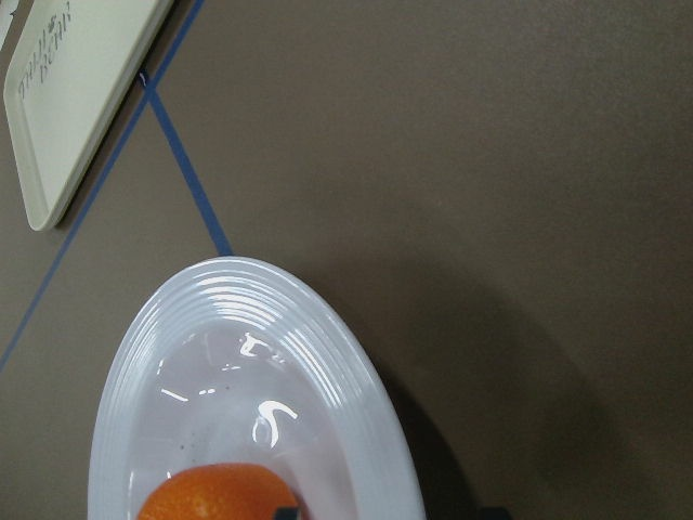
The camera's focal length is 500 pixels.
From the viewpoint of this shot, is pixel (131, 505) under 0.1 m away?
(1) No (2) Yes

1

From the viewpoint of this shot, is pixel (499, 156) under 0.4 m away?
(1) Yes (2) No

1

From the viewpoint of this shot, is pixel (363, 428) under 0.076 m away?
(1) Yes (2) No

2

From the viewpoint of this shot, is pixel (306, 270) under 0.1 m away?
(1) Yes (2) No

2

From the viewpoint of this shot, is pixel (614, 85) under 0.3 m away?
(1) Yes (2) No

1

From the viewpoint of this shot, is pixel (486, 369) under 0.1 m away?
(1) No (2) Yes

1

